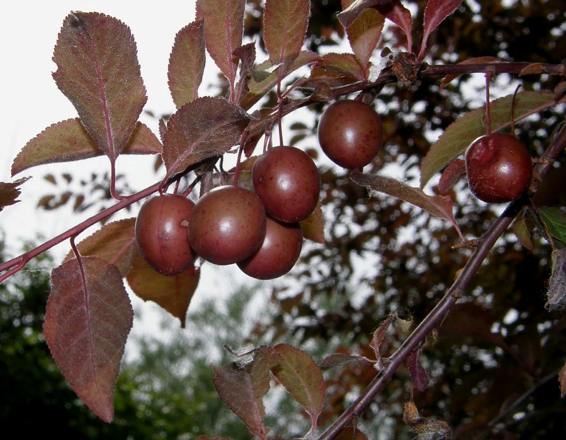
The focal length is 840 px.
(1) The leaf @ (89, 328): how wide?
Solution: The leaf @ (89, 328): about 2.8 cm.
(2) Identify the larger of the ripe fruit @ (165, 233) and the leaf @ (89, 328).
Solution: Looks like the leaf.
